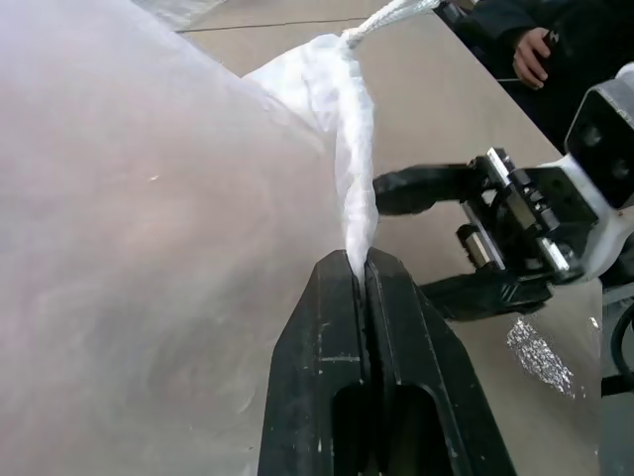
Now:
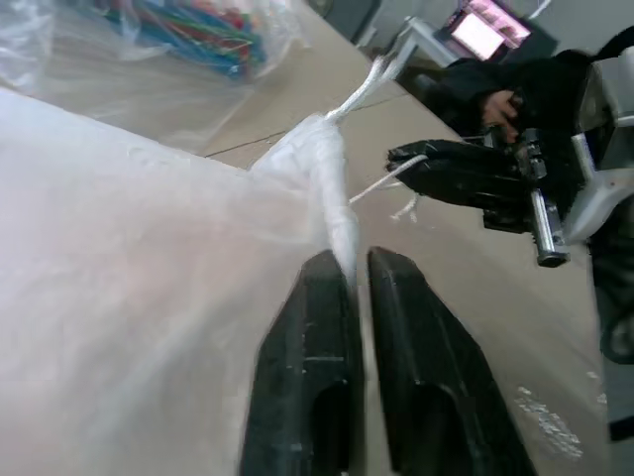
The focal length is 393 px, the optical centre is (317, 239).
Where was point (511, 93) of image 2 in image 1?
[547, 31]
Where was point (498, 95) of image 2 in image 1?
[532, 33]
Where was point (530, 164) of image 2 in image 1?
moved
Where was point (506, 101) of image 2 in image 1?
[540, 39]
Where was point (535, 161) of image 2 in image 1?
moved
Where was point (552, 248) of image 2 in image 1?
moved
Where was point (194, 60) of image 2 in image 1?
out of view
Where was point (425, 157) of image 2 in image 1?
moved
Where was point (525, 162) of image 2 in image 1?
moved
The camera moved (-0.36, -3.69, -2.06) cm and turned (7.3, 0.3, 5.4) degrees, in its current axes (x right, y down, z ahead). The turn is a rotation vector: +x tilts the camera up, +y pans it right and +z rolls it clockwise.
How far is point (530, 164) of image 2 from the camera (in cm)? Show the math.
Same point in image 1: it moved, so can't triangulate
Depth by eye: about 19.9 cm
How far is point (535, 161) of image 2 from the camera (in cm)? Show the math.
Same point in image 1: it moved, so can't triangulate
Depth by eye: about 19.6 cm
